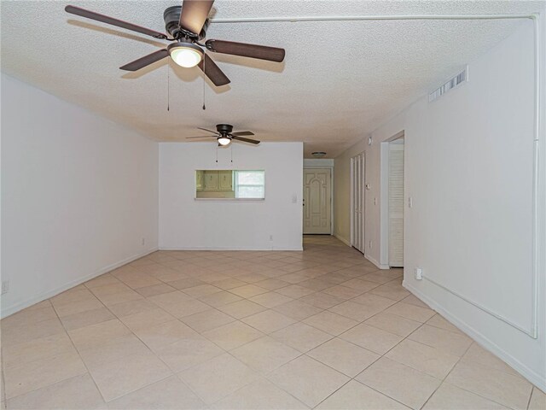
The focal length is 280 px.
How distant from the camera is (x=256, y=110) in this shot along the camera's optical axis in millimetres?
3982

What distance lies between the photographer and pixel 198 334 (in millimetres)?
2459

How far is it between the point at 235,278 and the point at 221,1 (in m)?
3.40

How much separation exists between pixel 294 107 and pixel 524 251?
2.85 m

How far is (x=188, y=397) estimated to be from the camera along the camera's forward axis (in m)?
1.68

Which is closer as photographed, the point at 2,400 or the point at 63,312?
the point at 2,400

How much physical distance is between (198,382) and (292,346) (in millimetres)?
772

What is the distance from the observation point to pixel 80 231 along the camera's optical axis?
12.8 feet

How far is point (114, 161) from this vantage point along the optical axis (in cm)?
468

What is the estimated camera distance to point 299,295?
3.47 metres

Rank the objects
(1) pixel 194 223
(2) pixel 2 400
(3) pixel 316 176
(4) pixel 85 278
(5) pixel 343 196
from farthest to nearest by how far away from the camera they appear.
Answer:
1. (3) pixel 316 176
2. (5) pixel 343 196
3. (1) pixel 194 223
4. (4) pixel 85 278
5. (2) pixel 2 400

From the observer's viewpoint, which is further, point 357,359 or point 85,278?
point 85,278

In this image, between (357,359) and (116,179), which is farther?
(116,179)

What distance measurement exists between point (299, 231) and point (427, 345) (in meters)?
4.17

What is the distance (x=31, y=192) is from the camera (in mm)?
3107

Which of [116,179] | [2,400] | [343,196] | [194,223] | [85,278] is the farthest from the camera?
[343,196]

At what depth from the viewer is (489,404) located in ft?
5.35

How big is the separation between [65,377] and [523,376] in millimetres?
3051

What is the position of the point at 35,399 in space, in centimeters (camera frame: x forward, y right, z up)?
(166, -140, -114)

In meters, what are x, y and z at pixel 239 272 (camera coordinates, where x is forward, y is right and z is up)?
(4.52, -0.54, -1.08)

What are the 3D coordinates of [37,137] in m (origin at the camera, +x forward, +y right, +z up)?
(3.18, -2.65, 0.76)

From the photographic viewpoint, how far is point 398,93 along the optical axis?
3.27 metres

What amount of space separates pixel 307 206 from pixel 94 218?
6262 mm
